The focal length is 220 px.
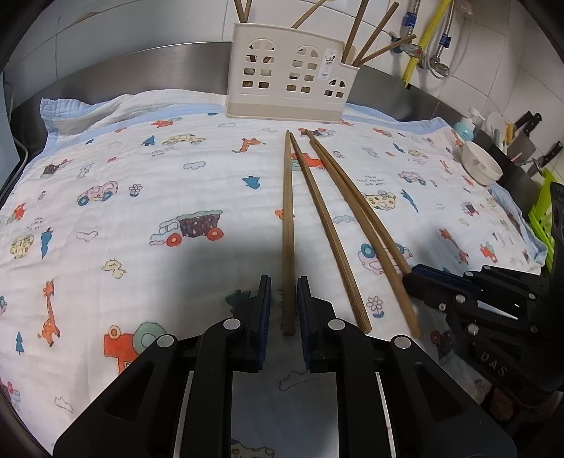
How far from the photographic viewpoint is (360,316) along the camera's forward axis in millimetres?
121

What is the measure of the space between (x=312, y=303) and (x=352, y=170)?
181 mm

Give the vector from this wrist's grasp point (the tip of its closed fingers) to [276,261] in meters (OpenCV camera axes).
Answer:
(-0.005, -0.013, 0.010)

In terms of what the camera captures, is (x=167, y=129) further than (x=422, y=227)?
Yes

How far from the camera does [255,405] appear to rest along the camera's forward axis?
81 millimetres

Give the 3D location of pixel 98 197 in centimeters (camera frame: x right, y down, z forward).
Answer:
(-17.0, -2.8, 14.4)

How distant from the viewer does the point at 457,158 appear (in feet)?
1.319

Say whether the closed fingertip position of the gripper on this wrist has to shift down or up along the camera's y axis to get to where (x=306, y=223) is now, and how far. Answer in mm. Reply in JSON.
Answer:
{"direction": "up", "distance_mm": 38}

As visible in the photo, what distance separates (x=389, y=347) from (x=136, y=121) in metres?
0.374

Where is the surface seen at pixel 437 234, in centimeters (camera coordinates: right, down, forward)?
(16.5, 0.7, 19.2)

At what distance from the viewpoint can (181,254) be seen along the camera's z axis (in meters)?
0.129

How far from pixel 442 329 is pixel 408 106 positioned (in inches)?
22.99

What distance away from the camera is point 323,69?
0.801 feet

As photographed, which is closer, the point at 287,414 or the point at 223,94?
the point at 287,414

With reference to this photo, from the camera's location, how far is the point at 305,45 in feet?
0.685

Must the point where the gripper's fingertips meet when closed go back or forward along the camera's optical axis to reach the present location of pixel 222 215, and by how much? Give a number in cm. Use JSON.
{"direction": "forward", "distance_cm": 2.6}

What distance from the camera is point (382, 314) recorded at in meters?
0.127

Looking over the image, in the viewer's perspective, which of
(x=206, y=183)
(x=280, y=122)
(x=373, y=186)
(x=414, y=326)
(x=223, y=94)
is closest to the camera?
(x=414, y=326)

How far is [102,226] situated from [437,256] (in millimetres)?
297

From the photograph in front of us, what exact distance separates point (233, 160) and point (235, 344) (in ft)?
0.583

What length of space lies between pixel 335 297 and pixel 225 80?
361 millimetres

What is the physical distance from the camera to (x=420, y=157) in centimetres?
32.2

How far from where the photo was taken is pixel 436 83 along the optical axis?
1.429ft

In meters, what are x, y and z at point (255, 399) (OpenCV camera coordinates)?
(-0.014, 0.086, 0.084)

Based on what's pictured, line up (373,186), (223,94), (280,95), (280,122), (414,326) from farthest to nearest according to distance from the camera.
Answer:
(223,94) > (280,122) > (280,95) > (373,186) > (414,326)

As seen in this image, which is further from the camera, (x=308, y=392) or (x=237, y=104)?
(x=237, y=104)

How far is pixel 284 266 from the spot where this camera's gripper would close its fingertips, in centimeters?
1.2
